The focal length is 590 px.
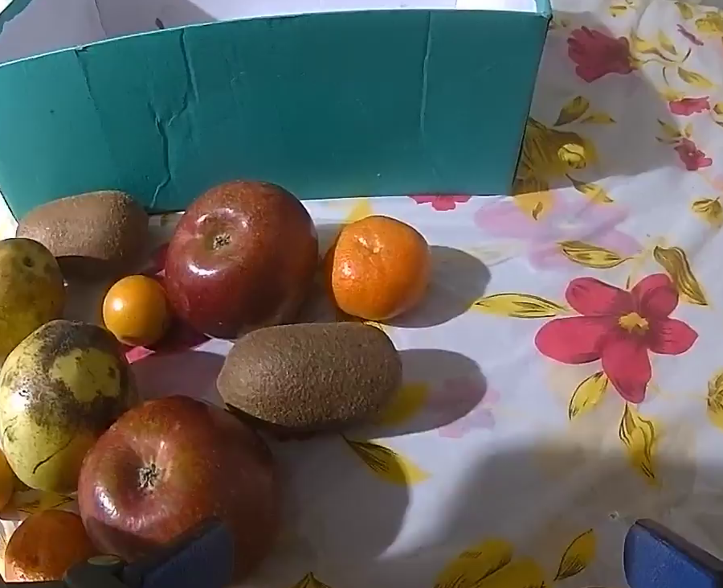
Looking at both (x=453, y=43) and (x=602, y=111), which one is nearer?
(x=453, y=43)

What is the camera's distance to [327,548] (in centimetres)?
20.4

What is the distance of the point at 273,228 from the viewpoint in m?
0.24

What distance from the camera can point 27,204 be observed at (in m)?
0.30

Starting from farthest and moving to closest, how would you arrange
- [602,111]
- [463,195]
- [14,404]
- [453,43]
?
[602,111] > [463,195] > [453,43] > [14,404]

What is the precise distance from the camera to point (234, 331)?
24.4 cm

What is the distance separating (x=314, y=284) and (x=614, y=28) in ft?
1.23

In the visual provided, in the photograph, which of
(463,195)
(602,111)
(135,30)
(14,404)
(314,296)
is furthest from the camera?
(135,30)

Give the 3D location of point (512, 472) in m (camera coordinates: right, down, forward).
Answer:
(0.059, 0.069, 0.221)

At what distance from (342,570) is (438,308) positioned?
0.12 meters

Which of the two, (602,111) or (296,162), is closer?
(296,162)

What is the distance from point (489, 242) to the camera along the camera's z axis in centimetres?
29.5

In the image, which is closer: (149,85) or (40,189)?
(149,85)

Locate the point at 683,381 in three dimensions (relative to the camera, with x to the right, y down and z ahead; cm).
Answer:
(14.7, 3.7, 24.5)

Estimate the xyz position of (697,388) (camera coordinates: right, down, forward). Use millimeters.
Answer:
(154, 40, 242)

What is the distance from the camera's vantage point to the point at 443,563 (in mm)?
199

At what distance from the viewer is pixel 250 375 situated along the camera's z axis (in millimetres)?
207

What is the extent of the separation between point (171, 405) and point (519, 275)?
0.17 meters

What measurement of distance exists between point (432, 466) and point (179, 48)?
0.664 ft

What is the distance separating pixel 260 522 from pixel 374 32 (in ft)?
0.63

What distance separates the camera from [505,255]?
29.0cm

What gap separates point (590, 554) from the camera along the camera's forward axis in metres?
0.20

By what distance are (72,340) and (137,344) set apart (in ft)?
0.16
